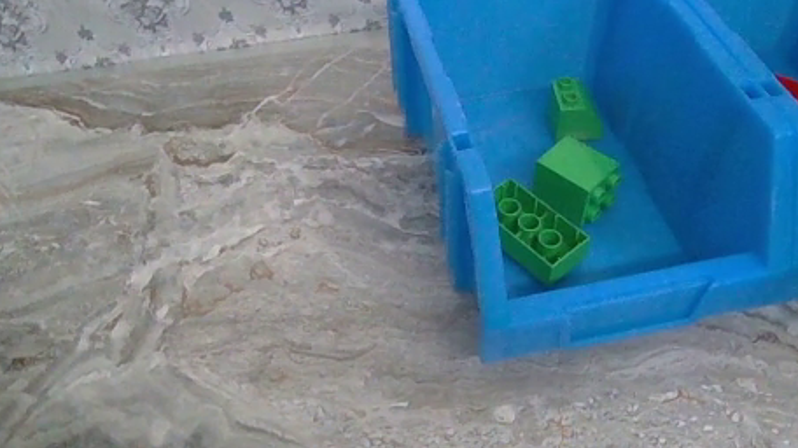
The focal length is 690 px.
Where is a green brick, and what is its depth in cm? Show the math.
Position in the image: (574, 118)
Edges: (552, 108), (595, 108)
Apparent size = 595 - 552 = 43 px
Actual size: about 2.8 cm
Distance = focal length * actual size / apparent size = 690 * 2.8 / 43 = 44.9 cm
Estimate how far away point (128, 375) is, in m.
0.375
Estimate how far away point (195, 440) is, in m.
0.349
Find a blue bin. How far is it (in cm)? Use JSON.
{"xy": [679, 16], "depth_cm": 36.8}
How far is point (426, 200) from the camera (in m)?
0.446
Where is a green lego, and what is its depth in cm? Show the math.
Position in the image: (539, 237)
Edges: (513, 258), (551, 208)
Apparent size = sqrt((551 - 513)^2 + (258 - 208)^2) = 63 px
Actual size: about 3.6 cm
Distance = focal length * actual size / apparent size = 690 * 3.6 / 63 = 39.4 cm
